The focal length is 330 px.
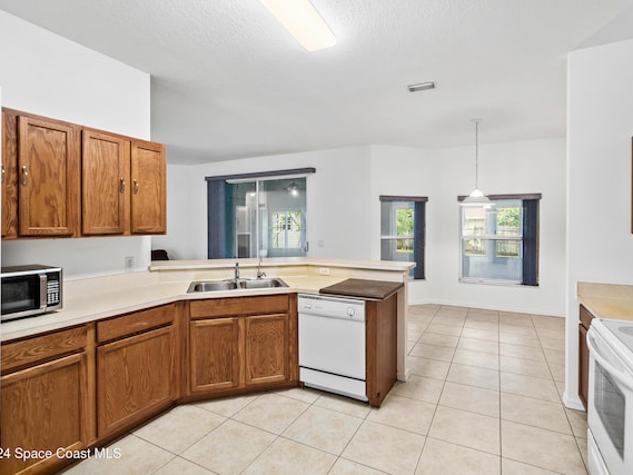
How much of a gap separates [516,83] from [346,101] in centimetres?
164

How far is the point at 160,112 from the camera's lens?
12.8 ft

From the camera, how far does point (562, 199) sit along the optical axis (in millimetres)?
4770

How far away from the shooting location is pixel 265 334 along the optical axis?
2680 millimetres

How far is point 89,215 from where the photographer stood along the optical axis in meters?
2.26

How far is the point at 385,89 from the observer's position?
3170 millimetres

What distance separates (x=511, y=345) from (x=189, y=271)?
11.9 ft

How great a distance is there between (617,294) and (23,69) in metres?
4.28

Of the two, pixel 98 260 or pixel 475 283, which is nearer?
pixel 98 260

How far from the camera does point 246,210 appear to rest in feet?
21.8

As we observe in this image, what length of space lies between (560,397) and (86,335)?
3.44 m

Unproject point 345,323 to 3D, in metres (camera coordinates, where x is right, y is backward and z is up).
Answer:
(0.23, -2.53, -0.67)

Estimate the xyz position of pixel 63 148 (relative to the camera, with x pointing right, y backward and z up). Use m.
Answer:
(-1.60, -2.12, 0.57)

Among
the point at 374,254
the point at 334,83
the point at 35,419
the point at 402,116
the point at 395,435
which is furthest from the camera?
the point at 374,254

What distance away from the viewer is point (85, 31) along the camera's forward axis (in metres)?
2.26

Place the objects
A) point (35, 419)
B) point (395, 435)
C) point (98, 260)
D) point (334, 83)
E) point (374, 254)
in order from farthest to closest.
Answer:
1. point (374, 254)
2. point (334, 83)
3. point (98, 260)
4. point (395, 435)
5. point (35, 419)

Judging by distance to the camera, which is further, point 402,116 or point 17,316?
point 402,116

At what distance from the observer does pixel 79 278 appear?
2.44 meters

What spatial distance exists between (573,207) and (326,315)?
2.07 metres

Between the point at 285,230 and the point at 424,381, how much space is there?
3.98m

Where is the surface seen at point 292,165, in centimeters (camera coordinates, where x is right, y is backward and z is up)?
(-45, -604, 134)

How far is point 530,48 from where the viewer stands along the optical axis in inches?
93.7

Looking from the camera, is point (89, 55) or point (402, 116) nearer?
point (89, 55)
